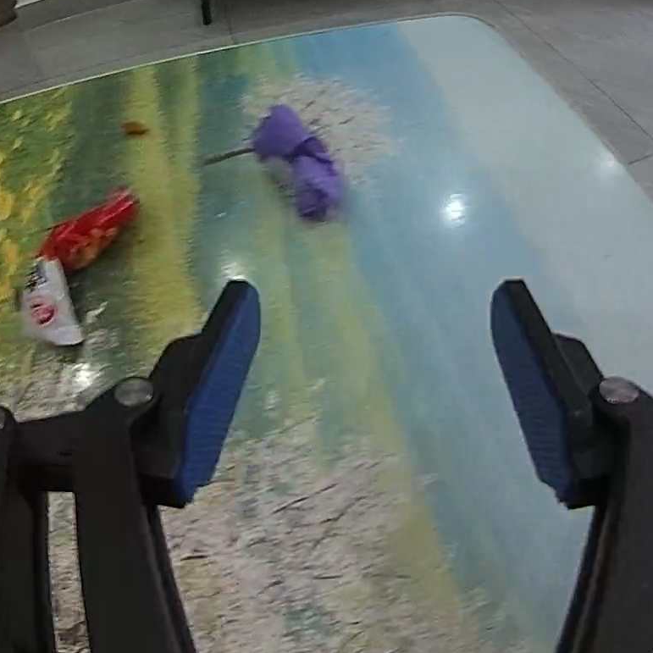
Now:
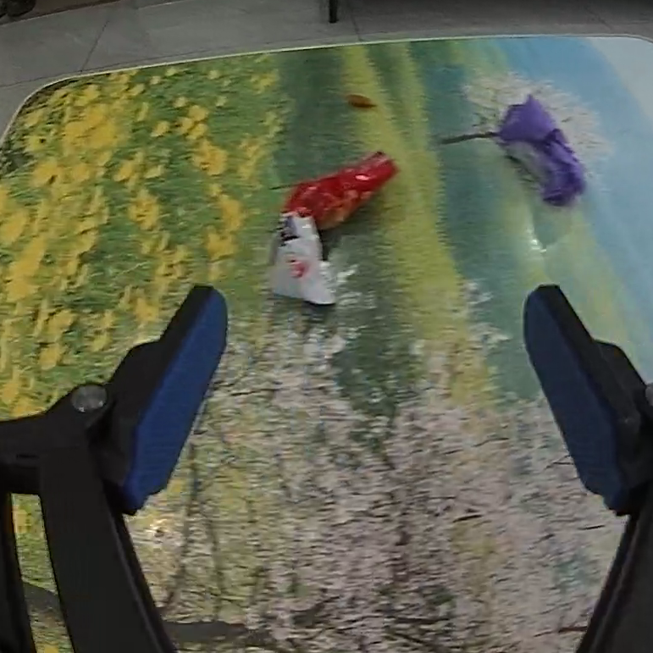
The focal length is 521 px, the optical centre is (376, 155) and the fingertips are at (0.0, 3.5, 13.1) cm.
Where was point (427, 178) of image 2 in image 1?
[184, 204]
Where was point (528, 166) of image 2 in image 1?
[286, 181]
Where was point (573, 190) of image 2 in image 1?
[327, 204]
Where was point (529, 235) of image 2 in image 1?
[280, 258]
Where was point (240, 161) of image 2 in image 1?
[24, 204]
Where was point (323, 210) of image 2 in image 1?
[70, 252]
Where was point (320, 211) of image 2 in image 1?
[66, 253]
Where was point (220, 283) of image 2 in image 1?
out of view
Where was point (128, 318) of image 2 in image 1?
out of view
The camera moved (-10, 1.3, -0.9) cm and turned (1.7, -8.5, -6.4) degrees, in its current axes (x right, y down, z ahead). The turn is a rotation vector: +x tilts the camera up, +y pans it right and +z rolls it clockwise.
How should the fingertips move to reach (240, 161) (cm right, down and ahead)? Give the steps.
In image 1: (24, 204)
Lens distortion: too large to triangulate
Depth by eye: about 31.6 cm
Right of the camera: about -8.4 cm
Down from the camera: about 0.4 cm
From the fingertips = (right, down, depth) - fingertips = (-8.4, 0.4, 31.6) - (0.0, 3.5, 13.1) = (-8.4, -3.1, 18.5) cm
Between the fingers? no
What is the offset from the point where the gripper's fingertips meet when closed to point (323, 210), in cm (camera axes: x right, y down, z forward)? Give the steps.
In image 1: (70, 252)
Lens distortion: too large to triangulate
Depth by eye: about 26.3 cm
Right of the camera = (x - centre x) * depth / focal length = (323 - 376) * 26.3 / 521 = -2.7 cm
Down from the camera = (y - centre y) * depth / focal length = (210 - 155) * 26.3 / 521 = 2.8 cm
From the fingertips = (right, down, depth) - fingertips = (-2.7, 2.8, 26.3) - (0.0, 3.5, 13.1) = (-2.7, -0.7, 13.2) cm
Between the fingers? no
